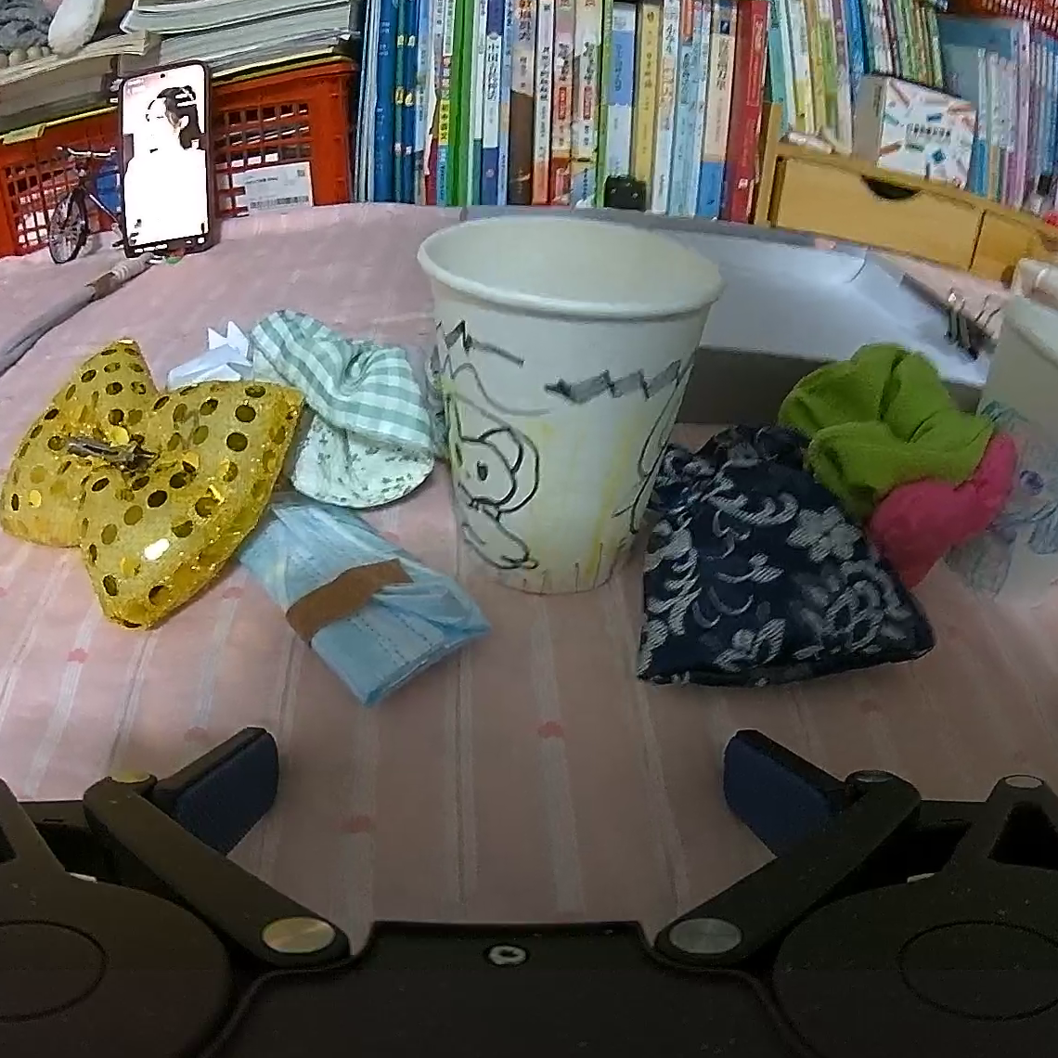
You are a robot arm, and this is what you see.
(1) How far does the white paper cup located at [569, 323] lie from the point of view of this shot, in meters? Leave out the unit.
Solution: 0.136
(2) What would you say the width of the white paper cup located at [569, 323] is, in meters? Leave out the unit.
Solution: 0.061
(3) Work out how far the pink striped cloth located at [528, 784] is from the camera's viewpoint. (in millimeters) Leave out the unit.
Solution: 153
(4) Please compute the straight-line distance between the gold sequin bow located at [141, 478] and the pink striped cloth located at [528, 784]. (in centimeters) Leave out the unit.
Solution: 13.4
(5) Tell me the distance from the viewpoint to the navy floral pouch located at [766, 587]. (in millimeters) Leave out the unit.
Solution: 164
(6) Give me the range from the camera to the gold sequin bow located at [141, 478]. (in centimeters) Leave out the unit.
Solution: 17.7
